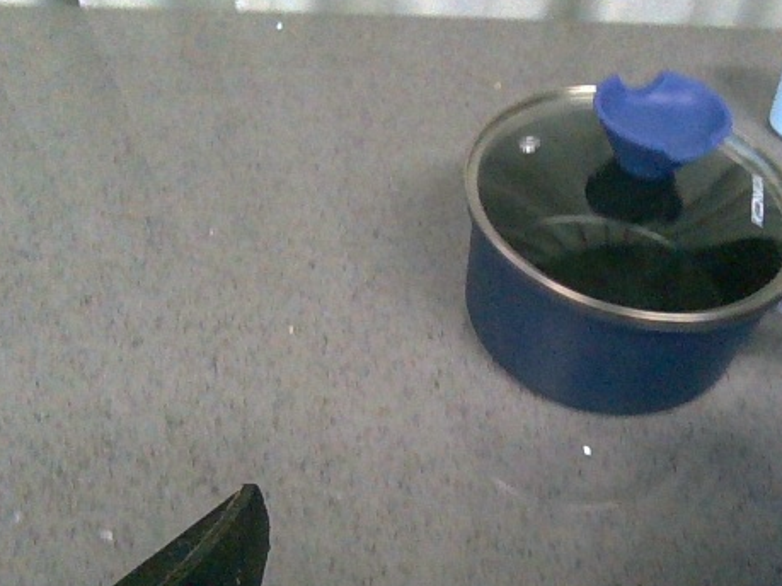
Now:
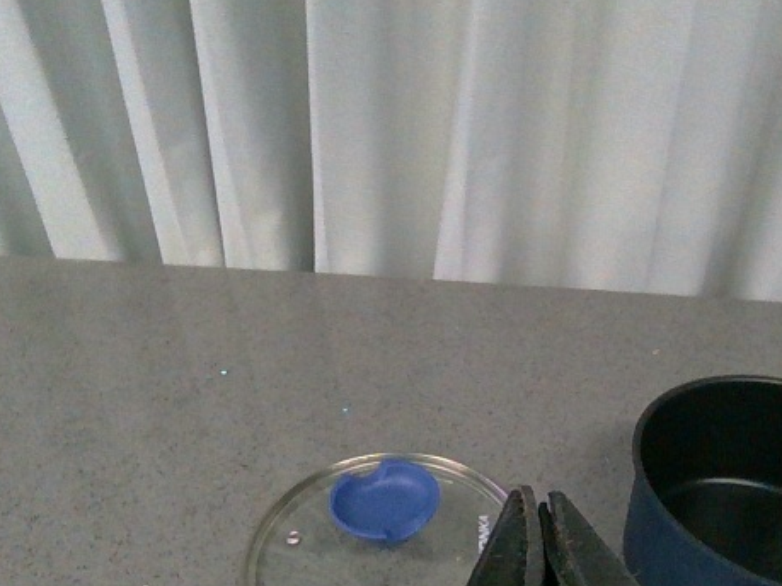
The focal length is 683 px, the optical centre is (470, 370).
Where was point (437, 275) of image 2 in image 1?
[239, 3]
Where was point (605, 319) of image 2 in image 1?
[441, 50]
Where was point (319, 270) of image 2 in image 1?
[85, 2]
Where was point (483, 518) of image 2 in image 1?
[314, 282]
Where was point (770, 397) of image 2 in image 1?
hidden
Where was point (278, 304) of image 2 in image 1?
[37, 50]
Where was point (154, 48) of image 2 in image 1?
out of view
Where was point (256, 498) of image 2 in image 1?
[47, 288]
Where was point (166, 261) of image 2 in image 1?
out of view
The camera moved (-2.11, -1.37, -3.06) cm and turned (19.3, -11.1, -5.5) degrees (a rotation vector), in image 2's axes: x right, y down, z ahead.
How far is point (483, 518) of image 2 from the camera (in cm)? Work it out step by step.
Match in image 1: (314, 282)
Lens distortion: small
Without the rotation = (314, 282) rotated by (-19.3, 11.1, 5.5) degrees = (447, 506)
Disparity in x = 447 − 483 = -36 px
Pixels from centre = 447 − 470 = -23 px
Depth = (focal length × move right − pixels from centre × move ahead) ÷ disparity = (683 × (-2.11) − (-23) × (-3.06)) ÷ (-36) = (-1441.13 − 70.38) ÷ (-36) = -1511.51 ÷ (-36) = 42.0 cm
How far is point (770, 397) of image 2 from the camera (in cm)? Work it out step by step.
Match in image 1: hidden, so can't triangulate
Depth ≈ 41.6 cm
